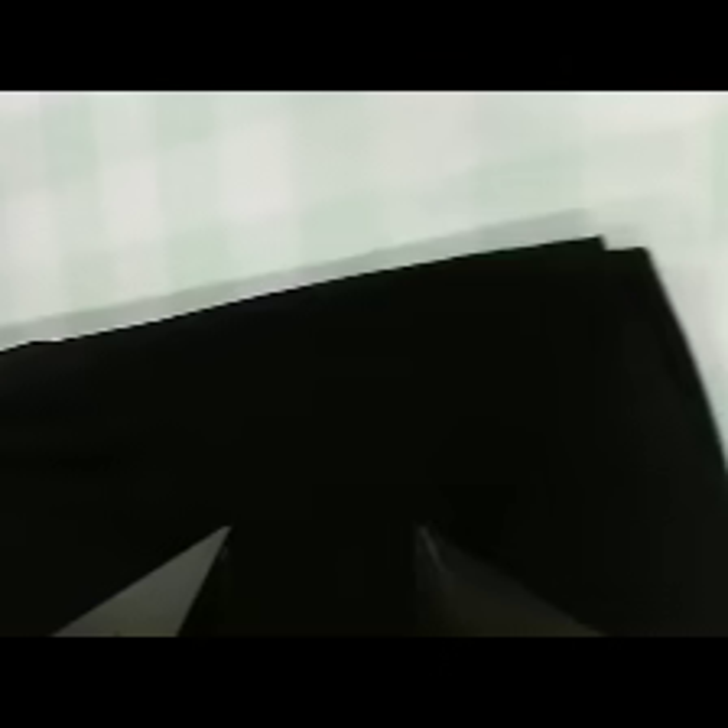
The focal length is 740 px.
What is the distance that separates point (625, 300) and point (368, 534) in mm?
125

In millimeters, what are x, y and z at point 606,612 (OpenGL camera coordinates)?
(99, -71, -254)

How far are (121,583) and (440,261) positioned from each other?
0.655 ft

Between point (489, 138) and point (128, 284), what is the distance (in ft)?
0.642

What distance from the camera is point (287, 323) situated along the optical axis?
0.307 metres

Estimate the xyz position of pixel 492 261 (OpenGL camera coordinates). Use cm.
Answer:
(6.5, 5.2, -27.3)

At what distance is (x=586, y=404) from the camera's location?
25.7 centimetres

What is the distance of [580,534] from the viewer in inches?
10.15

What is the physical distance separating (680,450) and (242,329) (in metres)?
0.173

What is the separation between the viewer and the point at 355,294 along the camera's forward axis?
0.295m

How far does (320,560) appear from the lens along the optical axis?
29.6 centimetres

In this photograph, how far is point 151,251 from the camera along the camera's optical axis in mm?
370

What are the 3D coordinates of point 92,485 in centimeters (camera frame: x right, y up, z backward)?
(-10.4, -3.8, -34.6)

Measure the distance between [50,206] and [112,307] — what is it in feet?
0.223

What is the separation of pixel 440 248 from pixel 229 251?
0.104m

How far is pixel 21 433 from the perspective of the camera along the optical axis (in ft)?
1.189

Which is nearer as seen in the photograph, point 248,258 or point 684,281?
point 684,281

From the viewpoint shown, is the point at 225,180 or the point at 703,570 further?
the point at 225,180

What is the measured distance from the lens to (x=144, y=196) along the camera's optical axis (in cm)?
36.6

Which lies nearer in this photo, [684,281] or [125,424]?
[684,281]

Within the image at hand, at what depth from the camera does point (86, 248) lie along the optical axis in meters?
0.393
